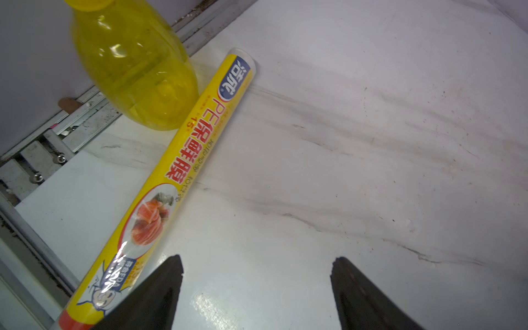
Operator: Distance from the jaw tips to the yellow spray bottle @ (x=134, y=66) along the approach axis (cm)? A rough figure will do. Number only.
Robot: 9
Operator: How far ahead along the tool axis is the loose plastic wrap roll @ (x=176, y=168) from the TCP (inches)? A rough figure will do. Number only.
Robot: 4
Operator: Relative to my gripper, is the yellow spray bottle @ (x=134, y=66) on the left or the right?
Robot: left
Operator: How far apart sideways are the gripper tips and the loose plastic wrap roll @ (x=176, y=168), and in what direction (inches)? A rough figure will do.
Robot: left 3
